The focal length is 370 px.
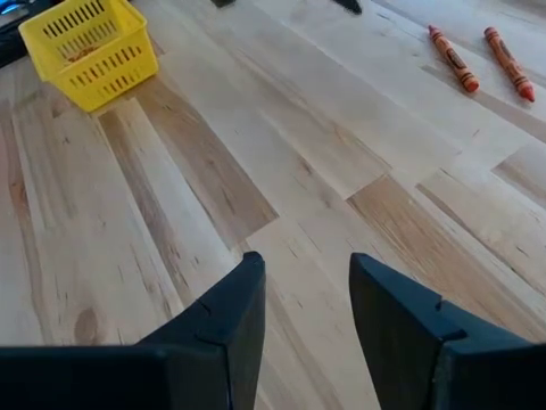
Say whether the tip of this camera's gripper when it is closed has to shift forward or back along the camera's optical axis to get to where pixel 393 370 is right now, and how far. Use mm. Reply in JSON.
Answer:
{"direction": "back", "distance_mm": 33}

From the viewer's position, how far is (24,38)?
0.390 m

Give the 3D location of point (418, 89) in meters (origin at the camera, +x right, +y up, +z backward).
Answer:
(0.122, 0.097, -0.307)

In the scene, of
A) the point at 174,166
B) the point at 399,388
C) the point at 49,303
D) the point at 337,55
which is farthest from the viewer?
the point at 337,55

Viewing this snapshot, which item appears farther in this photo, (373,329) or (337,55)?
(337,55)

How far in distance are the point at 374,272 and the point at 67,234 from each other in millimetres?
291

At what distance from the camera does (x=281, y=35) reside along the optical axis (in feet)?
1.299

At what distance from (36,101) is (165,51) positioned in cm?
16.3

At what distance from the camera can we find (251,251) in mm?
258

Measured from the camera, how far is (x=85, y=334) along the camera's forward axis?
251 millimetres

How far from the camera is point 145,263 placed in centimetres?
27.2

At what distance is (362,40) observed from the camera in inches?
14.16

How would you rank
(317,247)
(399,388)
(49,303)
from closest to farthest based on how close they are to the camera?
1. (399,388)
2. (317,247)
3. (49,303)

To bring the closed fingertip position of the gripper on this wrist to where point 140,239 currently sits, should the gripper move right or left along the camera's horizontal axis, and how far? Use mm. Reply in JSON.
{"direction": "left", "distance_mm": 114}

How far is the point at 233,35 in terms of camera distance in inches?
16.44

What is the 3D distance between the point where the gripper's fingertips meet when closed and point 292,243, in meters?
0.145

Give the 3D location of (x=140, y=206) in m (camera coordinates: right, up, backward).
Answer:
(-0.109, -0.001, -0.305)

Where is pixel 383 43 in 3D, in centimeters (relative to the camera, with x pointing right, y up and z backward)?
(10.6, 15.4, -35.0)

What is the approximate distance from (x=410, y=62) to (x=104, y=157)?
296 mm

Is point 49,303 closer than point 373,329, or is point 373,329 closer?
point 373,329

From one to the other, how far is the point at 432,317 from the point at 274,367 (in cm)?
16.4

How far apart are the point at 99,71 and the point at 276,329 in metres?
0.305

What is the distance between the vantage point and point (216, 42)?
41.7 cm

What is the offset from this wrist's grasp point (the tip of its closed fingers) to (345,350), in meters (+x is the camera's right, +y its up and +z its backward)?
(0.029, -0.064, -0.099)

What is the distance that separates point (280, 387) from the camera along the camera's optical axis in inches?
8.05

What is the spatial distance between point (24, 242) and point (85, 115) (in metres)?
0.152

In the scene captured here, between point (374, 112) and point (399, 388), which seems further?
point (374, 112)
